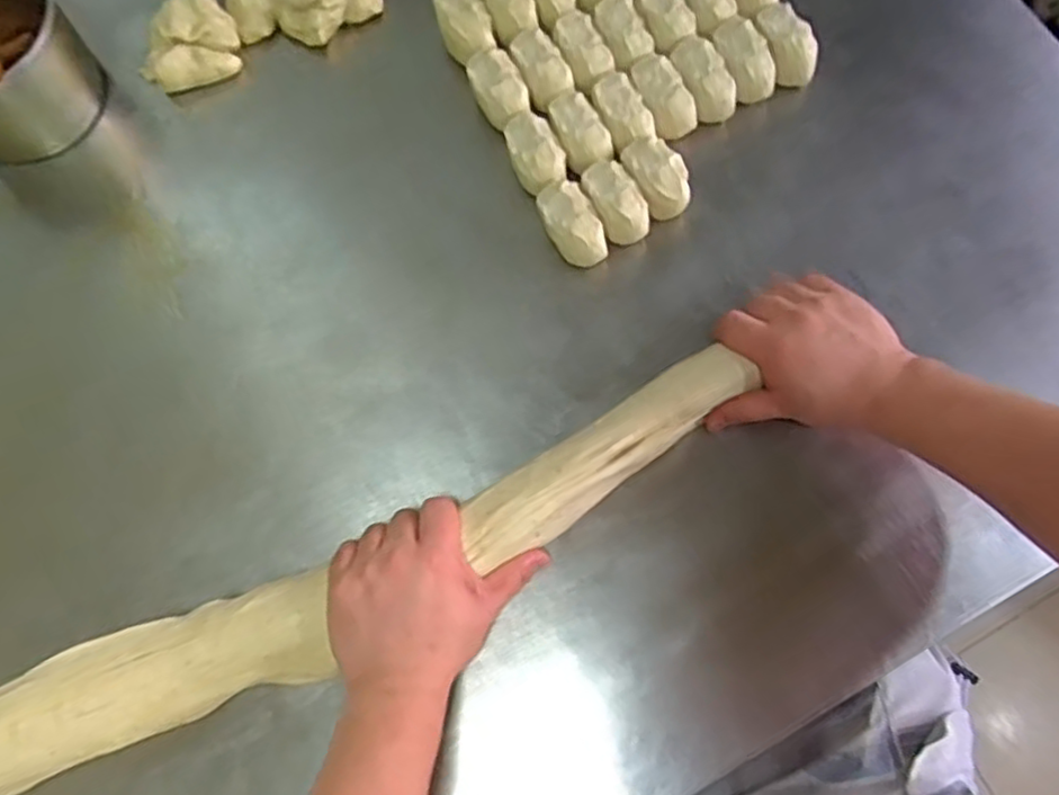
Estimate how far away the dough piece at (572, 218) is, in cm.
60.6
